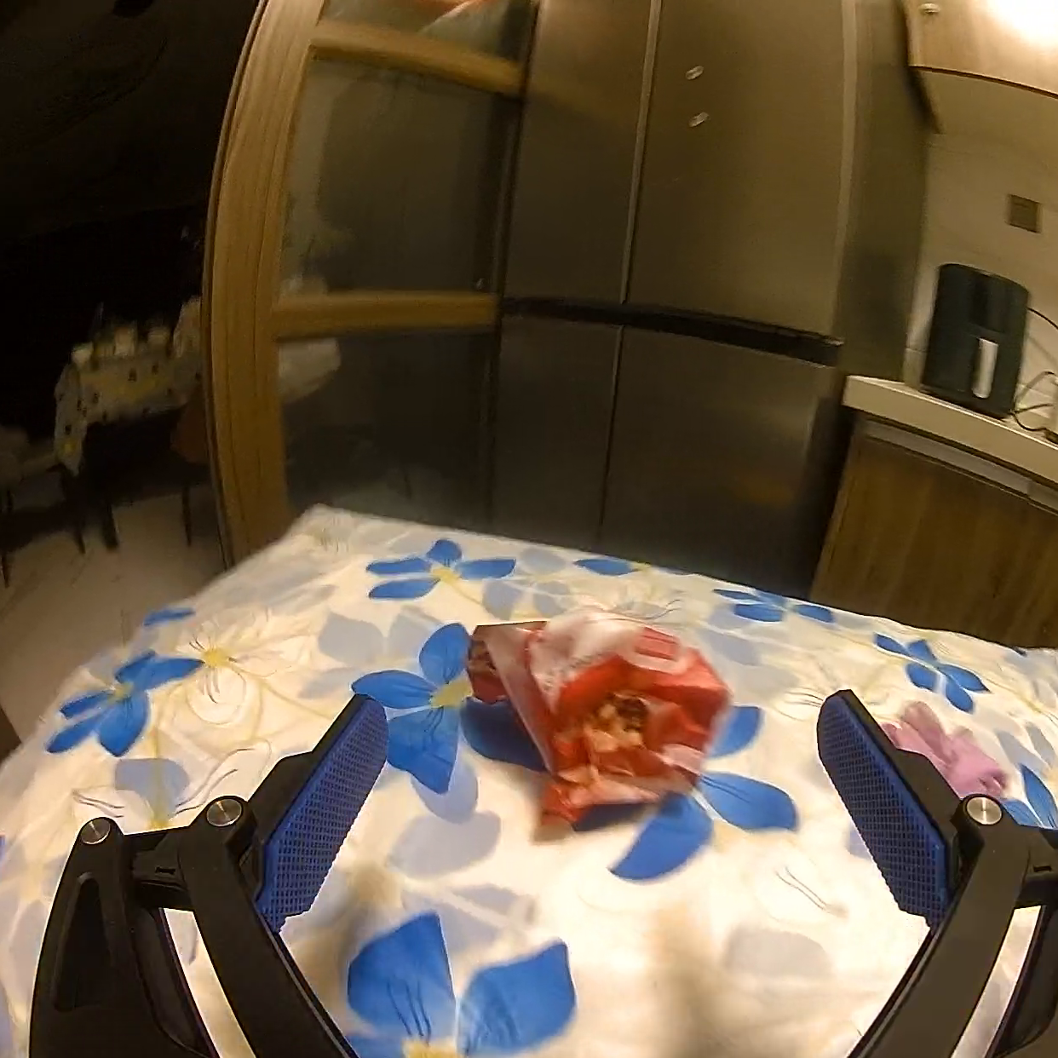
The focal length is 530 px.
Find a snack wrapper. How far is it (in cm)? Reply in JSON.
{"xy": [621, 705], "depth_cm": 19.2}
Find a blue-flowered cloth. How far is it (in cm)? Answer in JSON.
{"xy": [701, 951], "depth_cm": 13.9}
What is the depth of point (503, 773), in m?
0.204
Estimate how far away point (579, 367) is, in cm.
93.0
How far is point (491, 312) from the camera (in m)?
1.078
